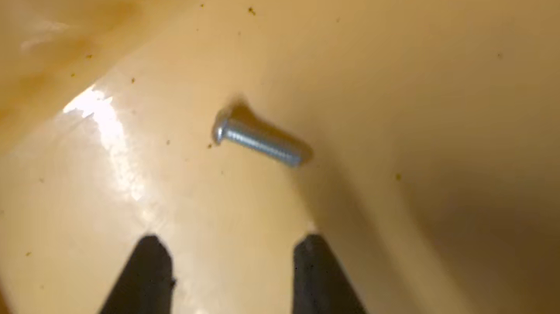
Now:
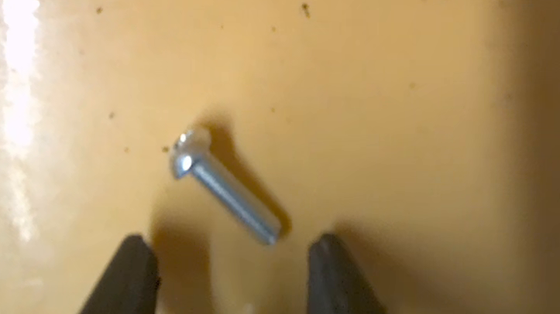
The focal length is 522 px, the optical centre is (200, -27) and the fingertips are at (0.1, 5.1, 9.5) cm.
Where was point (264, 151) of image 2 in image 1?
[269, 108]
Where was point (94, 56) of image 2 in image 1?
[142, 110]
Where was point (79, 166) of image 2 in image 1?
[162, 187]
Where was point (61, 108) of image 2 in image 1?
[136, 154]
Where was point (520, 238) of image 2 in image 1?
[456, 76]
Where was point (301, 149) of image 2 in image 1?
[290, 99]
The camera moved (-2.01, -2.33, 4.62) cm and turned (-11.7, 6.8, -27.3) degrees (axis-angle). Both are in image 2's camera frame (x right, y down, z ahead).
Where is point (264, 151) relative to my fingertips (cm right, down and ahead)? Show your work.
Same point in image 1: (269, 108)
Lens distortion: small
Without the rotation = (269, 108) rotated by (11.7, -6.8, 27.3) degrees = (165, 4)
Shift in y = 4 − 151 = -147 px
Pixels from centre = 4 − (-27) = 31 px
Depth = (focal length × move down − pixels from centre × move ahead) ÷ shift = (522 × (-2.33) − 31 × 4.62) ÷ (-147) = (-1216.26 − 143.22) ÷ (-147) = -1359.48 ÷ (-147) = 9.2 cm
Right of the camera ≈ 1.1 cm
Down from the camera ≈ 2.9 cm
From the fingertips = (right, down, depth) − fingertips = (1.1, 2.9, 9.2) − (0.1, 5.1, 9.5) = (1.0, -2.2, -0.3) cm
Between the fingers? no
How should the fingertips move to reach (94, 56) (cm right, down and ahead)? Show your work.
Same point in image 1: (142, 110)
Lens distortion: small
Without the rotation = (142, 110) rotated by (11.7, -6.8, 27.3) degrees = (51, -50)
Shift in y = -50 − 56 = -106 px
Pixels from centre = -50 − (-27) = -23 px
Depth = (focal length × move down − pixels from centre × move ahead) ÷ shift = (522 × (-2.33) − (-23) × 4.62) ÷ (-106) = (-1216.26 − (-106.26)) ÷ (-106) = -1110 ÷ (-106) = 10.5 cm
Right of the camera = (x − centre x) × depth ÷ focal length = (94 − 200) × 10.5 ÷ 522 = -2.1 cm
Down from the camera = (y − centre y) × depth ÷ focal length = (56 − (-27)) × 10.5 ÷ 522 = 1.7 cm
From the fingertips = (right, down, depth) − fingertips = (-2.1, 1.7, 10.5) − (0.1, 5.1, 9.5) = (-2.2, -3.4, 1.0) cm
Between the fingers? no
